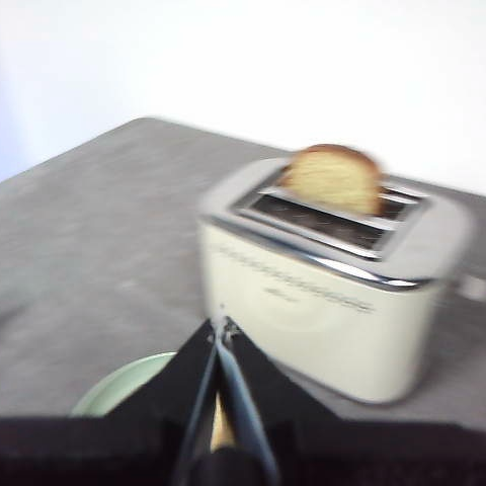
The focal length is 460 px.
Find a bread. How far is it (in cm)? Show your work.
Pixel: (336, 176)
Edge pixels: (289, 165), (379, 186)
Apparent size = √((379 - 289)² + (186 - 165)²) = 92 px
Real size ≈ 9.4 cm
Distance = focal length × real size / apparent size = 460 × 9.4 / 92 = 47.0 cm
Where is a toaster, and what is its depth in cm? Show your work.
Pixel: (331, 289)
Edge pixels: (198, 222), (433, 310)
Apparent size = √((433 - 198)² + (310 - 222)²) = 251 px
Real size ≈ 23.1 cm
Distance = focal length × real size / apparent size = 460 × 23.1 / 251 = 42.3 cm
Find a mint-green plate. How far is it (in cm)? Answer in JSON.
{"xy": [125, 380], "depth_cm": 49.8}
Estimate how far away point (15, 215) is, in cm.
82.2
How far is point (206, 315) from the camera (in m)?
0.594
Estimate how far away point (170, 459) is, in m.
0.063
